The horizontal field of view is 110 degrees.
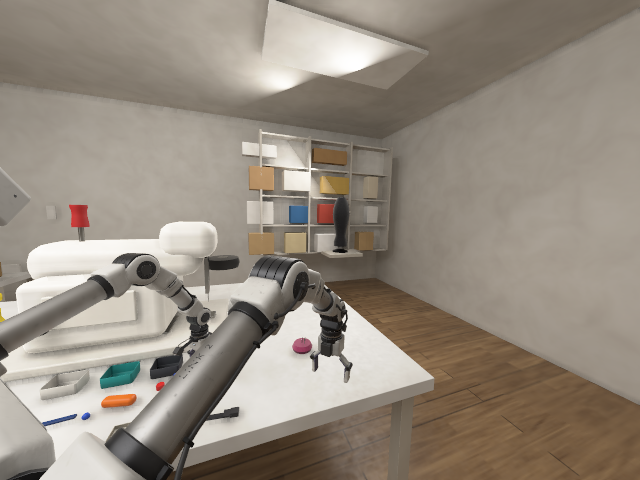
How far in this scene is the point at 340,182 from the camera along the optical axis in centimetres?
384.1

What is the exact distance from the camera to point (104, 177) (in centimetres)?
354.8

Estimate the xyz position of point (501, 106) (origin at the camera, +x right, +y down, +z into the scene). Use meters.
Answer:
(2.226, -1.637, 2.772)

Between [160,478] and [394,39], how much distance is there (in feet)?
10.05

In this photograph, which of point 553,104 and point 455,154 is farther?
point 455,154

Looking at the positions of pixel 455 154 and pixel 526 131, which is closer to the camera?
pixel 526 131

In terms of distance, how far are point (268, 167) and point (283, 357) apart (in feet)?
9.42

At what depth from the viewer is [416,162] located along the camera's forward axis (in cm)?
411.4

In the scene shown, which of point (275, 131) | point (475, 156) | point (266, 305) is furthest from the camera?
point (275, 131)

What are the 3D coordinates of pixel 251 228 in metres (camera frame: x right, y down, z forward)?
(-1.325, -0.222, 4.374)

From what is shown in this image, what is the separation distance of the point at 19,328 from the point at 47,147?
465.4 cm

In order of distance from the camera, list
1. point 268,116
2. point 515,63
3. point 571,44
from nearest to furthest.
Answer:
point 571,44 < point 515,63 < point 268,116

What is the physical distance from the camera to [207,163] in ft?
13.12

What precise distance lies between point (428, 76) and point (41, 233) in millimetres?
5842

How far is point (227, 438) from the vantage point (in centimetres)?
73.2

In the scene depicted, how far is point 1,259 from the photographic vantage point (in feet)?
10.72

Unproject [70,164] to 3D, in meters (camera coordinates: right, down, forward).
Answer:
(-3.750, -1.135, 3.398)

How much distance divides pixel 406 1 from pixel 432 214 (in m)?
2.75

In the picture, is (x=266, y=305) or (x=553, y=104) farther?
(x=553, y=104)

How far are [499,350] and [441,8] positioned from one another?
11.167 ft

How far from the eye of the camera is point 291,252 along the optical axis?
3686 mm

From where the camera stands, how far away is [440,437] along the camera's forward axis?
1.55 m

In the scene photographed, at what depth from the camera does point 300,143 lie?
3.73m
